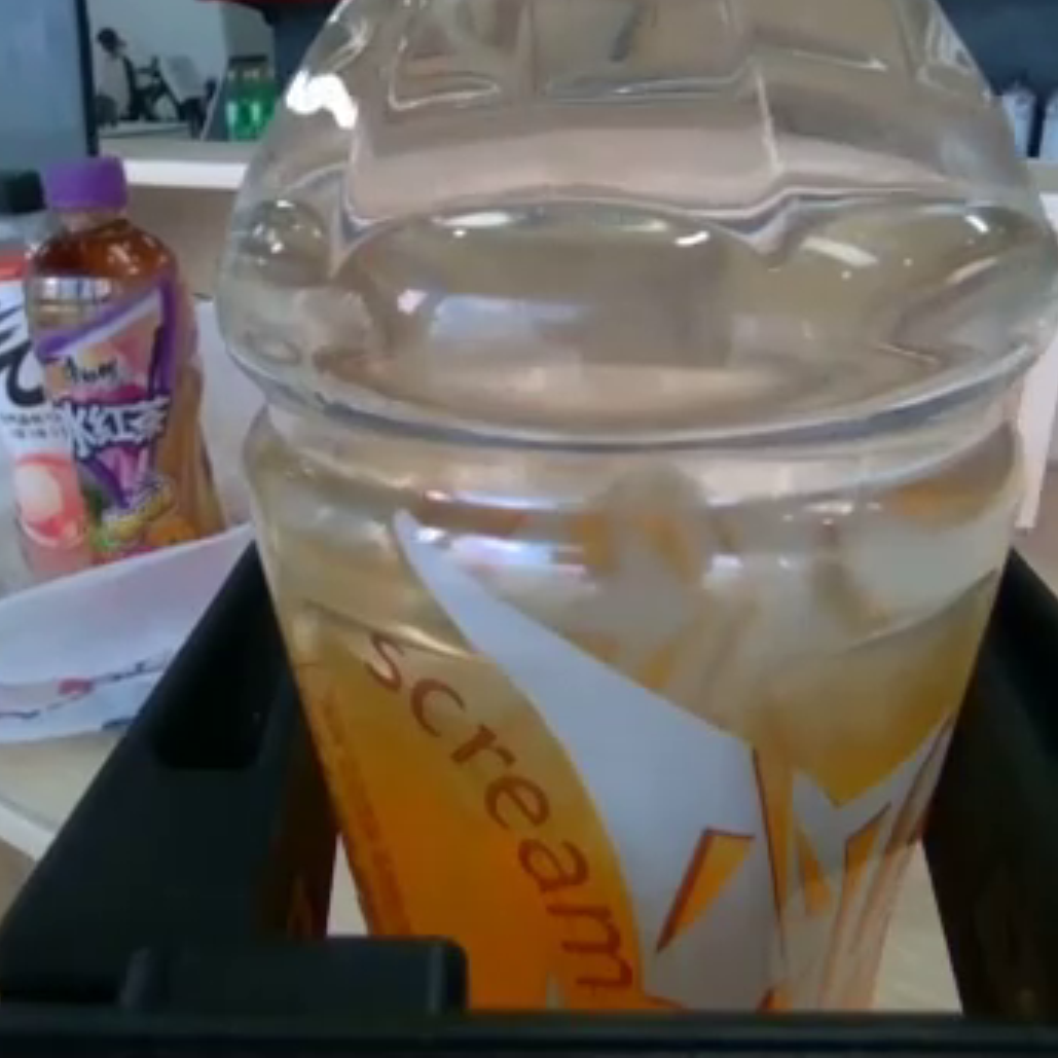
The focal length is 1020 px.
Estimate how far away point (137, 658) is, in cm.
42.8
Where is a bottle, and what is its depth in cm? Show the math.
Position in the image: (109, 316)
Opposite edges: (69, 164), (170, 545)
Span in pixels = √((170 − 69)² + (545 − 164)²) = 394 px
True span ≈ 16.4 cm
Depth = focal length × true span ÷ span in pixels = 1020 × 16.4 ÷ 394 = 42.5 cm
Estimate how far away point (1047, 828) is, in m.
0.07
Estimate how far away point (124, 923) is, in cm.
6.9
